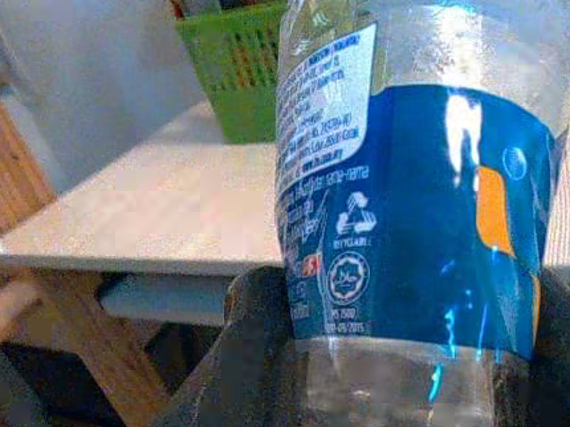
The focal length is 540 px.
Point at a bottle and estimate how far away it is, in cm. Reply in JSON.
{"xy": [430, 55], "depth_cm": 7.4}
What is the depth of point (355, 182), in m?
0.07
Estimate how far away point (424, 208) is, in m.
0.07
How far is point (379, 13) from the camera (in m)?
0.08
